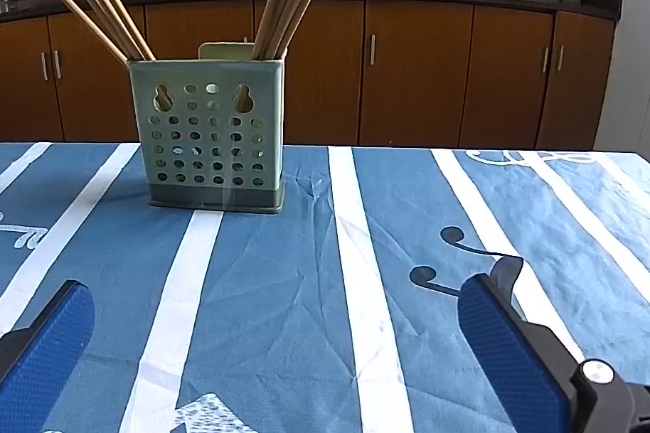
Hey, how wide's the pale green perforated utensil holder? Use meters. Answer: 0.127 meters
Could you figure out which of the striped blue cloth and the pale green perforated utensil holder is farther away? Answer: the pale green perforated utensil holder
